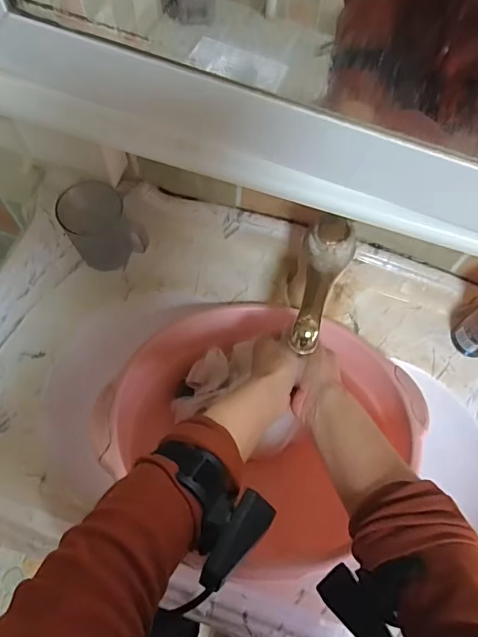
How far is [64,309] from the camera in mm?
646

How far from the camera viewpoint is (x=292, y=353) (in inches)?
19.26

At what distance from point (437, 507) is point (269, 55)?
7.441 ft

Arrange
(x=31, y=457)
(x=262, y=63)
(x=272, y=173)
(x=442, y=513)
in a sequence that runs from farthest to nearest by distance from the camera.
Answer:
(x=262, y=63), (x=31, y=457), (x=272, y=173), (x=442, y=513)

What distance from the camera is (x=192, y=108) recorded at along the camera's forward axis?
38.5cm

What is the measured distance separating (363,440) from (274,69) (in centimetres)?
219.8

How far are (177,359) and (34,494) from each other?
8.79 inches

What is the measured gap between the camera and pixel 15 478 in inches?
21.75

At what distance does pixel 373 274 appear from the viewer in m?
0.661

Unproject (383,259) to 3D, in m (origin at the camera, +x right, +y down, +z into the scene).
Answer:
(0.191, -0.078, 0.618)

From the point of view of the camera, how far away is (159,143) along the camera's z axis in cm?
42.7

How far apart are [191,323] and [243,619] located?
33.3 cm

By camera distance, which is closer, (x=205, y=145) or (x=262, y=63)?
(x=205, y=145)

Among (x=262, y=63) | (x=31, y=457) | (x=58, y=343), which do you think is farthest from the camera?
(x=262, y=63)

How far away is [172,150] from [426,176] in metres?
0.254

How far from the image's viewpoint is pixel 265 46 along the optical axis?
2.137 meters

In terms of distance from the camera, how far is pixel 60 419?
594 millimetres

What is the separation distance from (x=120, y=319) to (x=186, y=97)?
1.125ft

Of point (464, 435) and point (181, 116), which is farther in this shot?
point (464, 435)

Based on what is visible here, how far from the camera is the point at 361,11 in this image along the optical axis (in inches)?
22.50

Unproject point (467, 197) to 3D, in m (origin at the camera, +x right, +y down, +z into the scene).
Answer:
(0.227, -0.120, 0.462)

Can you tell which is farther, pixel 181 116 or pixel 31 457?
pixel 31 457

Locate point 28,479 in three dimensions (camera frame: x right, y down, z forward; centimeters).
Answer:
(-24.4, 18.7, 55.4)
